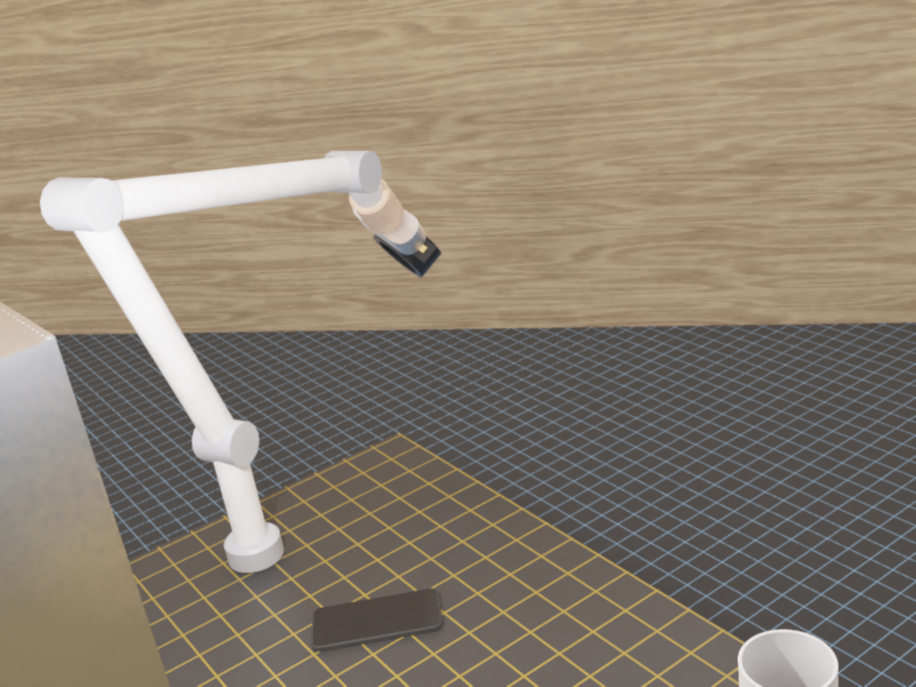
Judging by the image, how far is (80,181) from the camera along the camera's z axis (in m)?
1.12

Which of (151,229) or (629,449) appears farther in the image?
(151,229)

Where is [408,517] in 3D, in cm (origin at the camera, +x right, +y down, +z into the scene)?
(-6.7, 23.6, 148.6)

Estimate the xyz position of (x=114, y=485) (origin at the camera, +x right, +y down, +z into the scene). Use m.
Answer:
(-0.964, 0.398, 3.073)

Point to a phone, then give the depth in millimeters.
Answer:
(376, 620), 1285 millimeters

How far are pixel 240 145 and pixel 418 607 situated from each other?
2614 millimetres

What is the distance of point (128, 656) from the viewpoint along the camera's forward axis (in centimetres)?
110.2

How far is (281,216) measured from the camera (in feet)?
12.15

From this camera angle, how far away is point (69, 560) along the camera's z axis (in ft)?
3.40

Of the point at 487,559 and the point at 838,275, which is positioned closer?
the point at 487,559

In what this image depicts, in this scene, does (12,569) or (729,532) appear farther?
(729,532)

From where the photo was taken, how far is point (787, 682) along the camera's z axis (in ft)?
3.50

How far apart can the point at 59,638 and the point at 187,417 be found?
2393mm

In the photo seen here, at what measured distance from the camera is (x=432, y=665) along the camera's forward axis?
1.21 meters

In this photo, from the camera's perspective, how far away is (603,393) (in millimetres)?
3150

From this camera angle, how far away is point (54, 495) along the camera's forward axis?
1.01 meters

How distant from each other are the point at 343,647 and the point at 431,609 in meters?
0.11

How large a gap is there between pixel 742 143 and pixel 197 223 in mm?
1853
